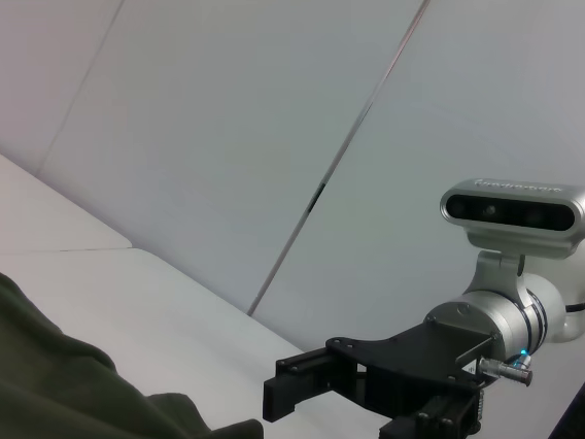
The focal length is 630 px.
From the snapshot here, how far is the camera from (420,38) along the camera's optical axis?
2.539 feet

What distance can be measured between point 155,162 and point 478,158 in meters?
0.432

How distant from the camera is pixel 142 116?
34.74 inches

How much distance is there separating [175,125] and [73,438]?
0.562 metres

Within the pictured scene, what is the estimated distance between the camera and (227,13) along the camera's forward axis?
33.31 inches

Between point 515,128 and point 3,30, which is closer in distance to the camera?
point 515,128

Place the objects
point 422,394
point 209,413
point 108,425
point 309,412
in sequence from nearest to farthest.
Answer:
point 422,394, point 108,425, point 209,413, point 309,412

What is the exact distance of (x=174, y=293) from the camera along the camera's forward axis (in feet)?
2.491

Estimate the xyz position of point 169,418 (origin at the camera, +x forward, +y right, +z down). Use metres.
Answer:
(0.404, -0.079, 0.128)

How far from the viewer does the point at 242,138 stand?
0.839m

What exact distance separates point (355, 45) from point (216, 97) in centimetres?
19.8

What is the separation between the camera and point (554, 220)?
36.1 cm

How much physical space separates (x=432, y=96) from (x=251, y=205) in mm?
268

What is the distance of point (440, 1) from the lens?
0.768 meters

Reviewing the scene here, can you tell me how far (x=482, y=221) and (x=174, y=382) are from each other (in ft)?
0.994

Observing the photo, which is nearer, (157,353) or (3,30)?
(157,353)

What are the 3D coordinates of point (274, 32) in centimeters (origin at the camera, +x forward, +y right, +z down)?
(82.7, -2.4, -24.6)

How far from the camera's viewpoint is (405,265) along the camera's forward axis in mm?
780

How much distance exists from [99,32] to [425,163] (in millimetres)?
498

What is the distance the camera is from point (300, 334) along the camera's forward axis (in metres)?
0.817

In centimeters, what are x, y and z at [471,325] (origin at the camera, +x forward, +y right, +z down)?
(38.1, 10.7, 6.4)

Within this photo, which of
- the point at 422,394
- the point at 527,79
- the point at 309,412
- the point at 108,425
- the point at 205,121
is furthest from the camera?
the point at 205,121

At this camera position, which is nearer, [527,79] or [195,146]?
[527,79]
